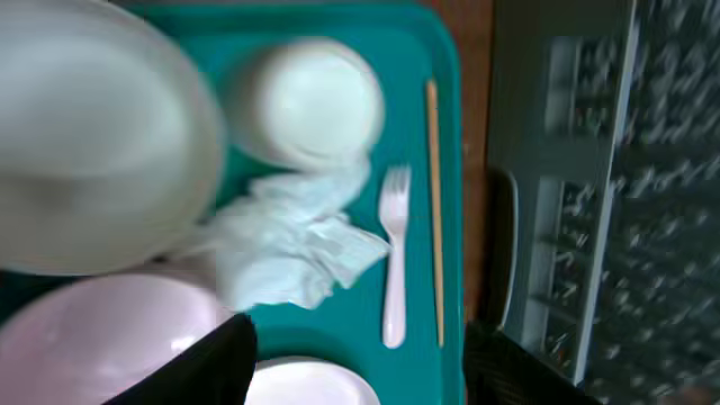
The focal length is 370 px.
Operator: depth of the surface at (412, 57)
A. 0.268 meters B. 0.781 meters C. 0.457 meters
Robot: A.
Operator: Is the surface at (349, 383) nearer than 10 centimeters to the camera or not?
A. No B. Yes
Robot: A.
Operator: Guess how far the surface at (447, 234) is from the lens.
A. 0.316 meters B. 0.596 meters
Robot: A.
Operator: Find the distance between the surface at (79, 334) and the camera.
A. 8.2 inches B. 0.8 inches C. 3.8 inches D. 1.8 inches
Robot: A.
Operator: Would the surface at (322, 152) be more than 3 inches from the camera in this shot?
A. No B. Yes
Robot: B.
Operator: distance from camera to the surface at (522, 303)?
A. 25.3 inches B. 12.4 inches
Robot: B.
